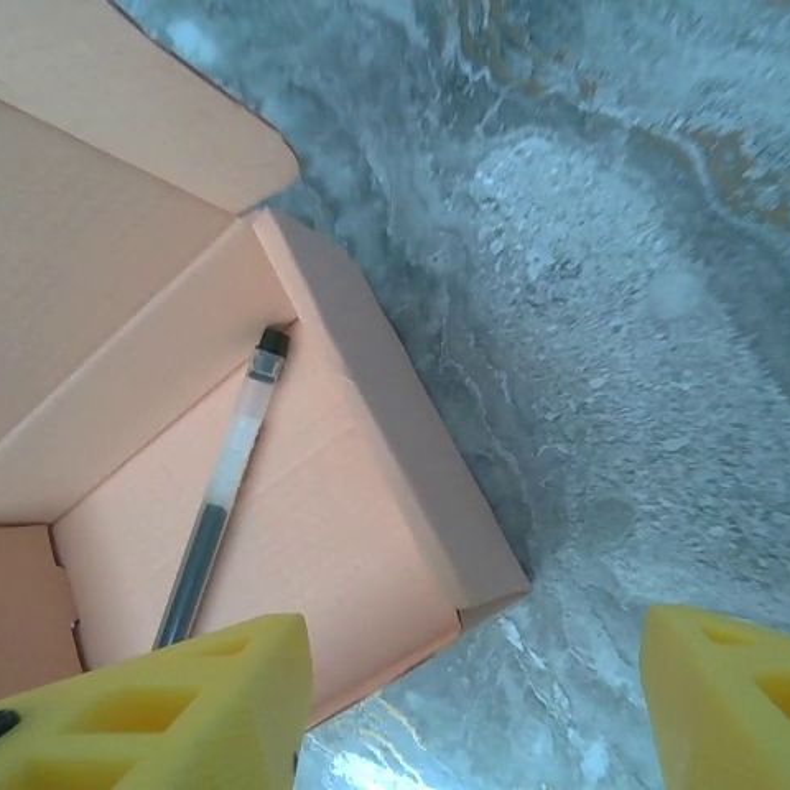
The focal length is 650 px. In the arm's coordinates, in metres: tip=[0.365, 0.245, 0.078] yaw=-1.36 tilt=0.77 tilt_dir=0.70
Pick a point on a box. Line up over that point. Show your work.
Box: pixel (116, 275)
Spot straight below the gripper: (584, 601)
Error right in the picture ≈ -0.086 m
Error up in the picture ≈ 0.074 m
Picture right, in the arm's axes = (cos(yaw), sin(yaw)) = (cos(-1.36), sin(-1.36)) = (0.209, -0.978)
Picture up, in the arm's axes = (-sin(yaw), cos(yaw)) = (0.978, 0.209)
Move = error right × picture right + error up × picture up = -0.086 × (0.209, -0.978) + 0.074 × (0.978, 0.209) = (0.054, 0.100) m
New position = tip + move = (0.365, 0.245) + (0.054, 0.100) = (0.419, 0.345) m
Distance to move = √(0.054² + 0.100²) = 0.114 m
Lined up to begin with (within 0.02 m)? 0.114 ≥ 0.02, so no
